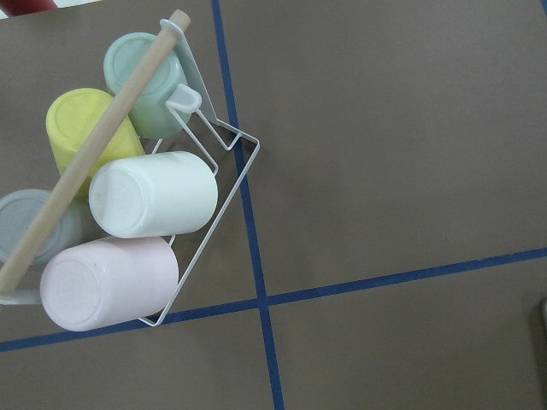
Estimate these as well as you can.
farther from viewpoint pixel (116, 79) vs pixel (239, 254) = pixel (239, 254)
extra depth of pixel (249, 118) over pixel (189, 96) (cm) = 16.5
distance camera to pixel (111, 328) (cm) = 42.2
